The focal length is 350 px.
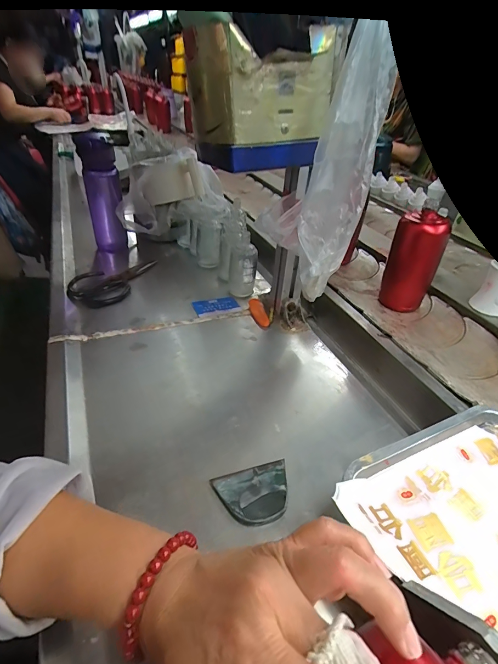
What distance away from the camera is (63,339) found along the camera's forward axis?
529mm

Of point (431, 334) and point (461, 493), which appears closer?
point (461, 493)

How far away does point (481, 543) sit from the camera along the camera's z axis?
0.980ft

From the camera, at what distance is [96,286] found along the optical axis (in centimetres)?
67.5

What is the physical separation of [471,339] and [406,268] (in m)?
0.16

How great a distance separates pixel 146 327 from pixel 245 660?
1.647 ft

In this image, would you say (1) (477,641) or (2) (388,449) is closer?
(1) (477,641)

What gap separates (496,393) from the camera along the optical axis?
496mm

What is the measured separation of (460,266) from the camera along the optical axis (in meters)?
0.85

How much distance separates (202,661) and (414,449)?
0.944ft

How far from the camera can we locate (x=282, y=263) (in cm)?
58.6

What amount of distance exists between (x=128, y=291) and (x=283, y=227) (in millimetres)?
345

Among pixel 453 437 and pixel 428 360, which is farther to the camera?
pixel 428 360

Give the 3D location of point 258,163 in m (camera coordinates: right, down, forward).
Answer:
(0.012, -0.208, 0.429)

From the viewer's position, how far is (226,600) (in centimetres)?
16.3

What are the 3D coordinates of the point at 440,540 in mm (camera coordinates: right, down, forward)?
(163, 178, 297)

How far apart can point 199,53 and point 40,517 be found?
0.46m

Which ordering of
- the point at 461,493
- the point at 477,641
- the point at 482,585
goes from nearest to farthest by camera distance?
the point at 477,641, the point at 482,585, the point at 461,493

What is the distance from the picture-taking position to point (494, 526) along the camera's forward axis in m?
0.32

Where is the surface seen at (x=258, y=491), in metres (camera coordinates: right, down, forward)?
(0.010, 0.166, 0.363)

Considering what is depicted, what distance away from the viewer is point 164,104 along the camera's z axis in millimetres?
2161

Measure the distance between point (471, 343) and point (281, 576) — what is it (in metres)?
0.56

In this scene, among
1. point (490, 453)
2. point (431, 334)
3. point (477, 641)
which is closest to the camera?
point (477, 641)
